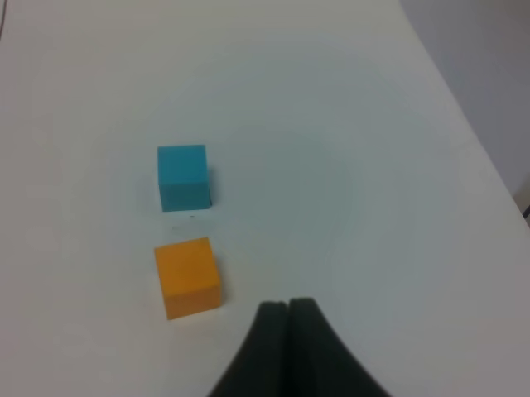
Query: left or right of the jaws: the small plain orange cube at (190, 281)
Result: left
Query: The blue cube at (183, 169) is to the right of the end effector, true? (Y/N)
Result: N
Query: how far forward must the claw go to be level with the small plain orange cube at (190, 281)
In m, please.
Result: approximately 0.205 m
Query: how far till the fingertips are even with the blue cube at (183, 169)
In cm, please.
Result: approximately 29.8 cm
